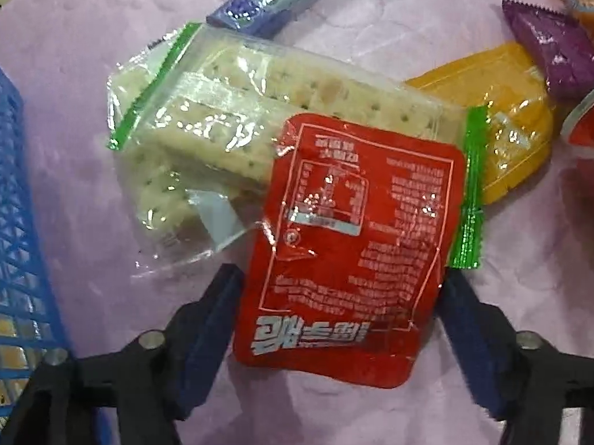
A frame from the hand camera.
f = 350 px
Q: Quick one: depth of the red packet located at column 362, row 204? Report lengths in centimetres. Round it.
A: 10
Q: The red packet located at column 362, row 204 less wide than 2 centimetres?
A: no
